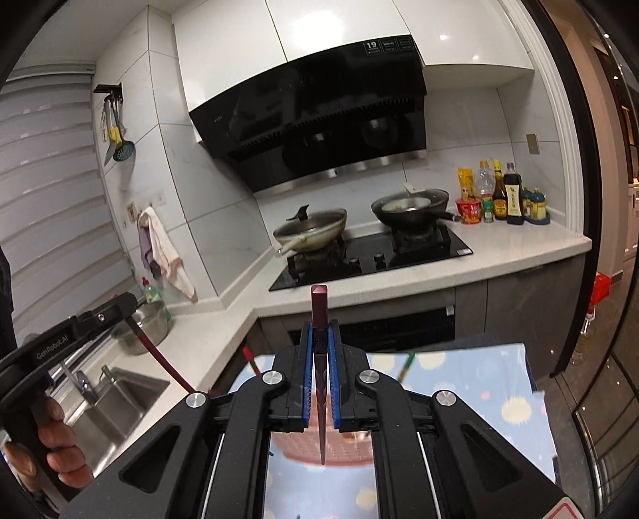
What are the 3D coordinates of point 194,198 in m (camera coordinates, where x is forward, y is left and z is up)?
(0.826, 0.481, 0.264)

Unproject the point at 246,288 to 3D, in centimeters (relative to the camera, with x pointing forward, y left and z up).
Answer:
(104.0, 32.5, -8.8)

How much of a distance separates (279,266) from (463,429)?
1.170m

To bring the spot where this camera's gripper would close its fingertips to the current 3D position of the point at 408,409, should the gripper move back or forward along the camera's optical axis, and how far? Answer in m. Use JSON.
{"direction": "back", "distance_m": 0.069}

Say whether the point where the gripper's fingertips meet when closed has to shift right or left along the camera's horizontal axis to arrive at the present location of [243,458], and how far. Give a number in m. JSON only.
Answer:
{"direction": "left", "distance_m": 0.020}

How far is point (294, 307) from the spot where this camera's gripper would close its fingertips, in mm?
696

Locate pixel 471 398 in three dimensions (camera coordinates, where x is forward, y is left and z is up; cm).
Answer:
(35.5, -28.4, -24.6)

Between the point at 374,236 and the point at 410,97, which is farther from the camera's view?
the point at 374,236

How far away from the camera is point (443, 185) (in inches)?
43.03

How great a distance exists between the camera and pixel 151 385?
0.535m

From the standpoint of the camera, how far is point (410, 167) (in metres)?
1.097

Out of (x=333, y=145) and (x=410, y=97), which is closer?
(x=410, y=97)

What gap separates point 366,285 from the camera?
769 millimetres

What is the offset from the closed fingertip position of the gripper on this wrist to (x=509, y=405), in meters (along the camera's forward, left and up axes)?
(0.170, -0.343, -0.213)

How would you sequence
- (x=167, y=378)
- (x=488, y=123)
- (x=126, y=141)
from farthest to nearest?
(x=488, y=123)
(x=126, y=141)
(x=167, y=378)

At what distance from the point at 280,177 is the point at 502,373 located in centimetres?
116.7

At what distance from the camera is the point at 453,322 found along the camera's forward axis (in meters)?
0.747

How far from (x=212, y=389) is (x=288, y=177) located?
3.207ft

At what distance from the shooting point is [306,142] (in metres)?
0.997

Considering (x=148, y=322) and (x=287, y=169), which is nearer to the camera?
(x=148, y=322)

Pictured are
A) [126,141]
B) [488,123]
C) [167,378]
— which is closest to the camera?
[167,378]

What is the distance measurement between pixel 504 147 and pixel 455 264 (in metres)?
0.854

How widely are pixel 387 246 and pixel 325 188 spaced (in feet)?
1.513

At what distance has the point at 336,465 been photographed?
0.321m

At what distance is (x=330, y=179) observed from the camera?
1199 millimetres

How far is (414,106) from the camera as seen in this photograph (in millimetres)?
784

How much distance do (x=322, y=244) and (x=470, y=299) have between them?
58.4cm
